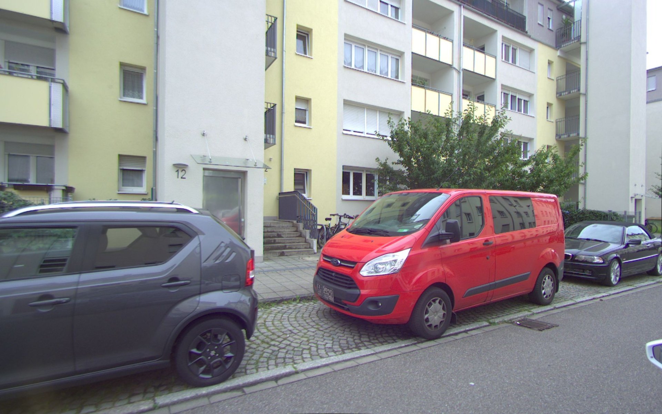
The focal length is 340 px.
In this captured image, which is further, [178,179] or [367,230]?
[178,179]

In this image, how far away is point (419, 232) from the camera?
4390 millimetres

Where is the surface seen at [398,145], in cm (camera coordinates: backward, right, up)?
(-1339, 255, 244)

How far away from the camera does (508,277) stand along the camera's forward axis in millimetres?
5299

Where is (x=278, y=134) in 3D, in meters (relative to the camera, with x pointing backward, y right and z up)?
(-13.10, -2.15, 2.77)

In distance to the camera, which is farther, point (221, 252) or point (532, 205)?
point (532, 205)

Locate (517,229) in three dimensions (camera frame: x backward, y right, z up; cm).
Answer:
(-549, 297, -32)

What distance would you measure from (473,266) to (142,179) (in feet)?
34.1

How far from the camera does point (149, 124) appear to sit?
10892 millimetres

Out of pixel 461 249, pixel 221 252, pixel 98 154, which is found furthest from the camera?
pixel 98 154

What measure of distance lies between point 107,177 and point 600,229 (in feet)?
48.6

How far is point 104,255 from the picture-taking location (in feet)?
10.7

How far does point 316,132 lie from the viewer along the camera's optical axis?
551 inches

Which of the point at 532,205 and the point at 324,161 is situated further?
the point at 324,161

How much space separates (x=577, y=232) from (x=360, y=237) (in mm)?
8391

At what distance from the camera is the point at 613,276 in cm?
820

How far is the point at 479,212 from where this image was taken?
5.00 meters

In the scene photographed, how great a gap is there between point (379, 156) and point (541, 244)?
10.3 meters

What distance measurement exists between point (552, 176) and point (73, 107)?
18.8 m

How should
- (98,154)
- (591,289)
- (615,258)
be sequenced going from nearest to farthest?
(591,289), (615,258), (98,154)

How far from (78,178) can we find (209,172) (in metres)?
4.77

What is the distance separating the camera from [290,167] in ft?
43.9

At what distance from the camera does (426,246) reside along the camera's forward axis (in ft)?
14.3
